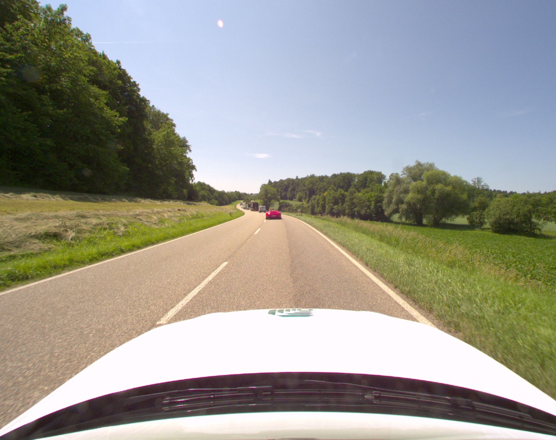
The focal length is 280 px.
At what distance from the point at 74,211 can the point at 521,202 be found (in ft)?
302

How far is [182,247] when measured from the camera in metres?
10.9

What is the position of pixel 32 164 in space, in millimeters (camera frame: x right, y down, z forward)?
(-20209, -4500, 23244)

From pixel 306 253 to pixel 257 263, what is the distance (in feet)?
6.71

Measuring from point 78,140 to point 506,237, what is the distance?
80705 mm

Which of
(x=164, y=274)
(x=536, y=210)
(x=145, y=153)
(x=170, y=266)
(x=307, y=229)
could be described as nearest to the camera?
(x=164, y=274)

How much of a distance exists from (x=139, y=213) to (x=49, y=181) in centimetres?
1257

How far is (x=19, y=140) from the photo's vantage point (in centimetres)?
2047

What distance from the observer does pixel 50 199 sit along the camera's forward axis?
1716 centimetres

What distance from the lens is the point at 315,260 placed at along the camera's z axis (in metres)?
7.61

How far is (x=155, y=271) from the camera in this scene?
6.93 m

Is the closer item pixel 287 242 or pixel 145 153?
pixel 287 242

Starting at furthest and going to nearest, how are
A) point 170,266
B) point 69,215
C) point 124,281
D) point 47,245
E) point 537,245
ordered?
point 537,245
point 69,215
point 47,245
point 170,266
point 124,281

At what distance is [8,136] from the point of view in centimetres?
1994

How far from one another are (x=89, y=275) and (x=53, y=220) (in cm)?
713

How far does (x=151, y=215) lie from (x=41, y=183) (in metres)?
11.9

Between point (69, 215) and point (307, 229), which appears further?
point (307, 229)

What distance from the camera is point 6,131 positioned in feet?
67.8

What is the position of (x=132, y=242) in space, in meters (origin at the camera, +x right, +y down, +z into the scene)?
(-5.72, 0.86, 11.18)

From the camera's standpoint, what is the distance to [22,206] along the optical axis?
1248 cm

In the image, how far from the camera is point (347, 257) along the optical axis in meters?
8.11

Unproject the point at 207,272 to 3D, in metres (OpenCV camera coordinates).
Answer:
(-1.62, 1.19, 6.56)

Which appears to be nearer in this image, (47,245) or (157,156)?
(47,245)
